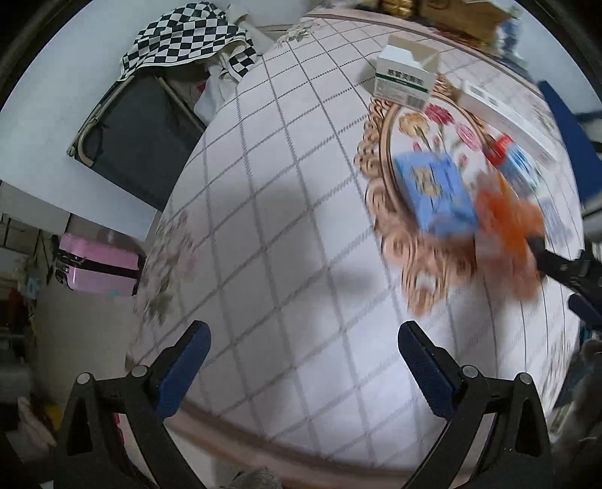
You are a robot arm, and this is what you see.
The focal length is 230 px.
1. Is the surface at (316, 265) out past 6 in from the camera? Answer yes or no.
yes
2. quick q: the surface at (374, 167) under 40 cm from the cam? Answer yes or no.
yes
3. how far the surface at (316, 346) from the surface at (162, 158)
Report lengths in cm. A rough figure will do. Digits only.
91
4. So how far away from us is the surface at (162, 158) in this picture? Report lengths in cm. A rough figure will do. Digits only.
74
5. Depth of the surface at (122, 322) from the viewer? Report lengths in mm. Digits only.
996
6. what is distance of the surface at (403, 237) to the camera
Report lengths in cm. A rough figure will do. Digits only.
23
